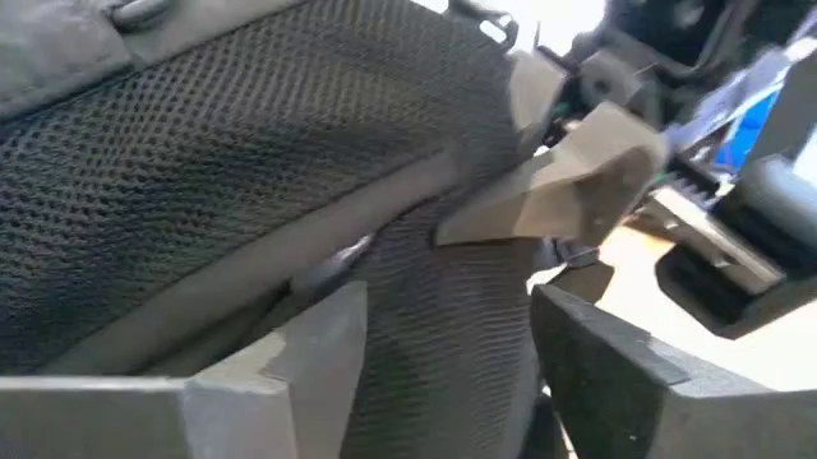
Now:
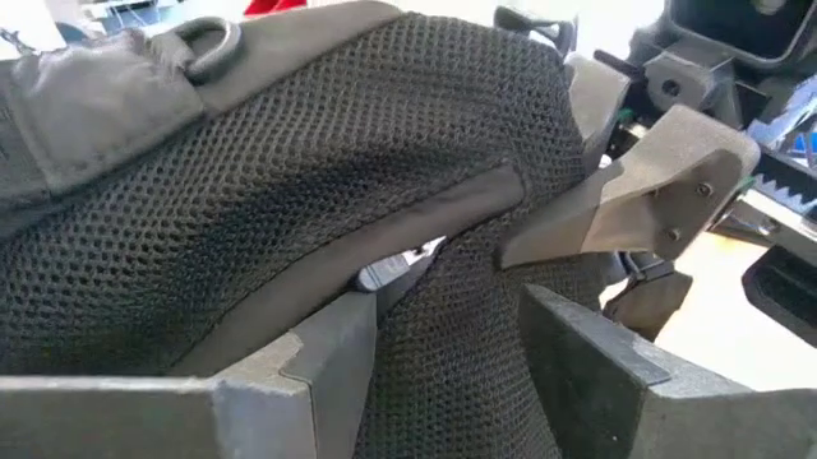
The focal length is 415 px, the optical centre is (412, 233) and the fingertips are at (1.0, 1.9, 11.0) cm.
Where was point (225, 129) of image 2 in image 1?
[153, 84]
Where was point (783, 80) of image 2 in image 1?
[695, 88]
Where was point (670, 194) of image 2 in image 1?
[595, 185]
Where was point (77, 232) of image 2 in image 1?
out of view
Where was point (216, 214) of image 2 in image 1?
[135, 178]
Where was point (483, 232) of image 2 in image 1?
[419, 214]
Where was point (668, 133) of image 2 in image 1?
[594, 128]
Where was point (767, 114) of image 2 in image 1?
[680, 117]
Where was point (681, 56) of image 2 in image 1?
[613, 57]
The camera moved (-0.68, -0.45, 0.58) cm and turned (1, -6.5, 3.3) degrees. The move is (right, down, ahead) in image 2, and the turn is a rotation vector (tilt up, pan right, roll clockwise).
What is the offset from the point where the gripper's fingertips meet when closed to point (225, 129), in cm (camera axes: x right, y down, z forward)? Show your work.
Match in image 1: (153, 84)
Lens distortion: small, but there's too little parallax to triangulate reliably
Depth: about 9.6 cm
Right of the camera = (x - centre x) * depth / focal length = (225 - 412) * 9.6 / 415 = -4.3 cm
Down from the camera = (y - centre y) * depth / focal length = (129 - 233) * 9.6 / 415 = -2.4 cm
Offset = (right, down, depth) - fingertips = (-4.3, -2.4, 9.6) - (1.0, 1.9, 11.0) = (-5.3, -4.3, -1.4) cm
Between the fingers? no
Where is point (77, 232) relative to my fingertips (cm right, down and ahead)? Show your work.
Match in image 1: out of view, so can't triangulate
Depth: about 9.0 cm
Right of the camera = (x - centre x) * depth / focal length = (77 - 412) * 9.0 / 415 = -7.3 cm
Down from the camera = (y - centre y) * depth / focal length = (232 - 233) * 9.0 / 415 = 0.0 cm
Offset = (right, down, depth) - fingertips = (-7.3, 0.0, 9.0) - (1.0, 1.9, 11.0) = (-8.3, -1.9, -2.0) cm
Between the fingers? no
